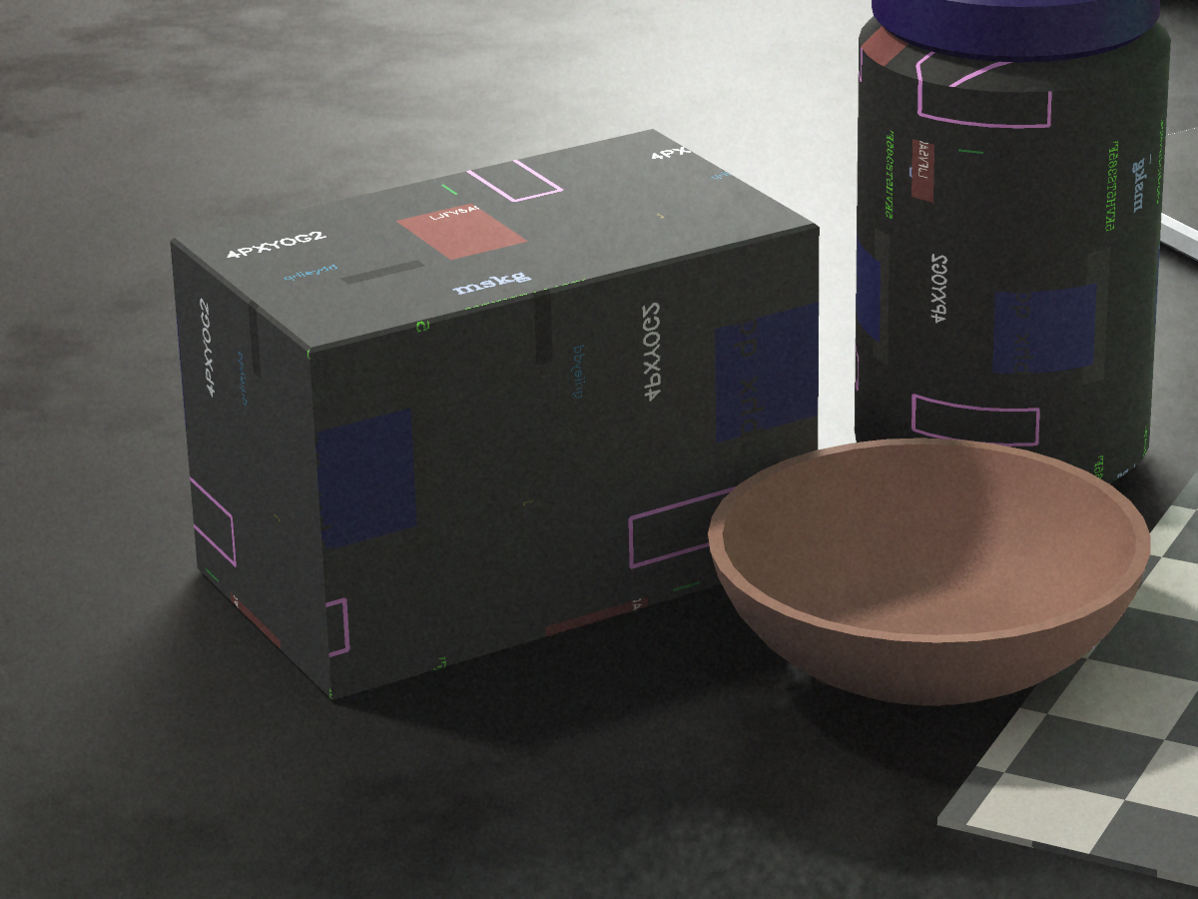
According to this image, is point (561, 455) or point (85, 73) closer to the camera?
point (561, 455)

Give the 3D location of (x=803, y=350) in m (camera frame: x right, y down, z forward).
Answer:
(0.044, -0.021, 0.735)

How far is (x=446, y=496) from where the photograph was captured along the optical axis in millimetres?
702

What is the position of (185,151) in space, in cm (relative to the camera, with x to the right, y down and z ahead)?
(-12.0, -8.6, 99.3)

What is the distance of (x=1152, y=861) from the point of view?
2.115 feet

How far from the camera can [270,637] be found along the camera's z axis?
730mm

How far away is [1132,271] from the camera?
757 mm

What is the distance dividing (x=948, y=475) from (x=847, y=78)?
31.6cm

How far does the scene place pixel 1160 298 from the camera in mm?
883

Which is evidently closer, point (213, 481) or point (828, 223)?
point (213, 481)

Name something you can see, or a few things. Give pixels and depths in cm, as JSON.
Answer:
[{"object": "box", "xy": [488, 400], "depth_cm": 69.8}]

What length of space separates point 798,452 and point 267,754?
0.137 meters

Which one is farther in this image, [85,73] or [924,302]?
[85,73]

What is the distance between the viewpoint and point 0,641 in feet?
2.408

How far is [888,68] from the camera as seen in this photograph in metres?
0.742

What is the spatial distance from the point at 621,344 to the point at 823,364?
150 millimetres

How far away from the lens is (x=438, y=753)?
2.259 ft

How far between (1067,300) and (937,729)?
11.1 centimetres
